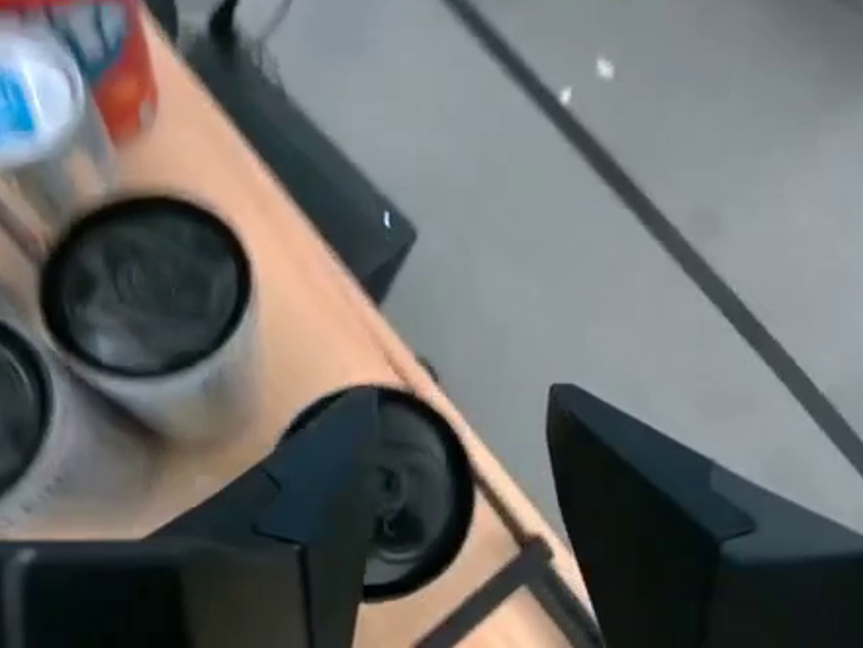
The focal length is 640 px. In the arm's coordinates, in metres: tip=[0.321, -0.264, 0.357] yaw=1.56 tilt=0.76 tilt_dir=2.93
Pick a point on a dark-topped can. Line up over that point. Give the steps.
Dark-topped can: pixel (406, 482)
Where the gripper would land: (399, 461)
Offset right in the picture ~ 0.002 m
Offset up in the picture ~ -0.005 m
Picture right, in the arm's axes = (cos(yaw), sin(yaw)) = (cos(1.56), sin(1.56)) = (0.011, 1.000)
Picture up, in the arm's axes = (-sin(yaw), cos(yaw)) = (-1.000, 0.011)
Move = offset right * picture right + offset up * picture up = 0.002 * (0.011, 1.000) + (-0.005) * (-1.000, 0.011) = (0.005, 0.002) m
Goal = tip + move = (0.321, -0.264) + (0.005, 0.002) = (0.326, -0.262) m
Distance to move = sqrt(0.005**2 + 0.002**2) = 0.005 m
Already lined up (within 0.02 m)? 0.005 < 0.02, so yes
